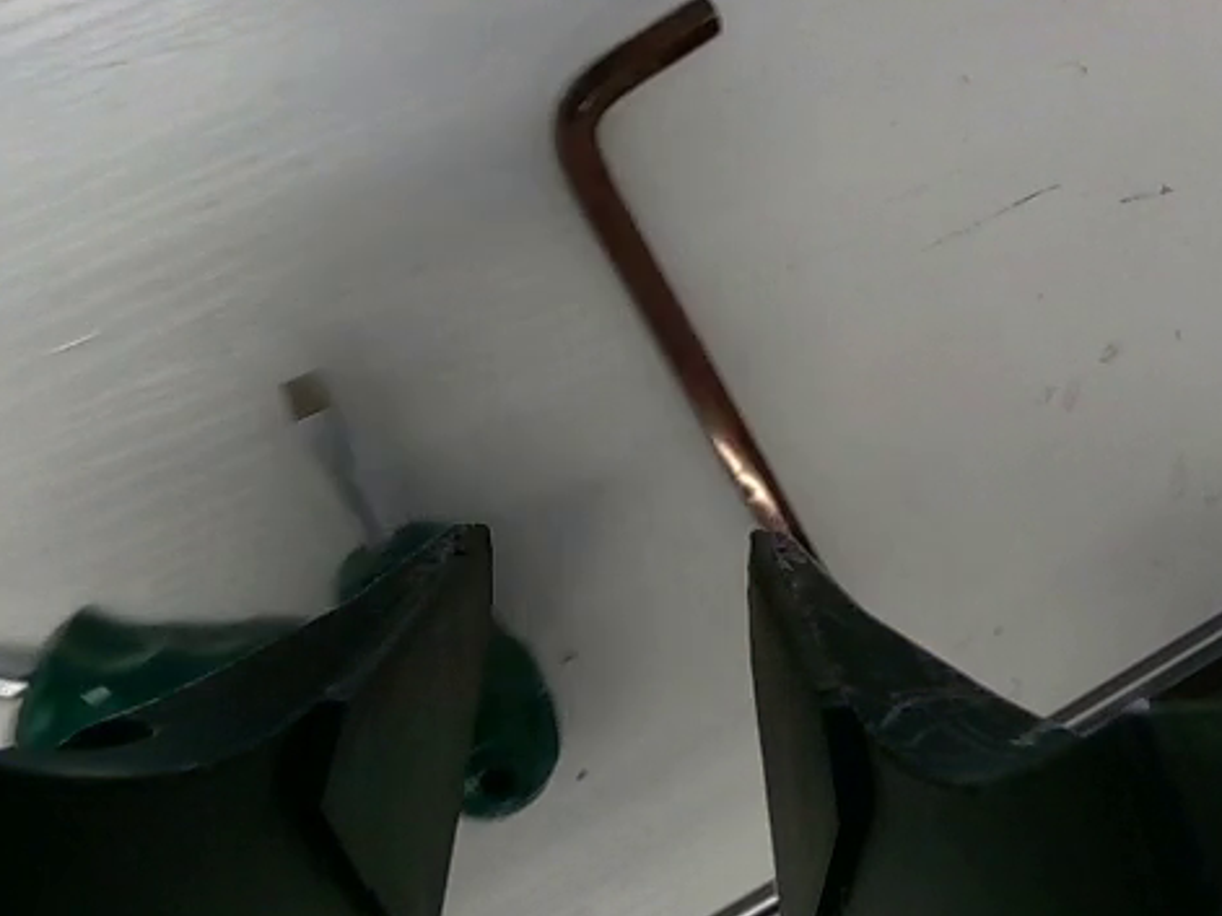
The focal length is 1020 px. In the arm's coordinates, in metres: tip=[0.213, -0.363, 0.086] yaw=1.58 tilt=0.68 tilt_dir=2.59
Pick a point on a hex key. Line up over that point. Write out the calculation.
Hex key: pixel (691, 24)
Where the gripper would land: (496, 421)
Error right in the picture ≈ 0.039 m
Error up in the picture ≈ 0.077 m
Picture right, in the arm's axes = (cos(yaw), sin(yaw)) = (cos(1.58), sin(1.58)) = (-0.009, 1.000)
Picture up, in the arm's axes = (-sin(yaw), cos(yaw)) = (-1.000, -0.009)
Move = error right * picture right + error up * picture up = 0.039 * (-0.009, 1.000) + 0.077 * (-1.000, -0.009) = (-0.077, 0.038) m
Goal = tip + move = (0.213, -0.363) + (-0.077, 0.038) = (0.136, -0.325) m
Length of the move = sqrt((-0.077)^2 + 0.038^2) = 0.086 m
Already lined up (within 0.02 m)? 0.086 >= 0.02, so no
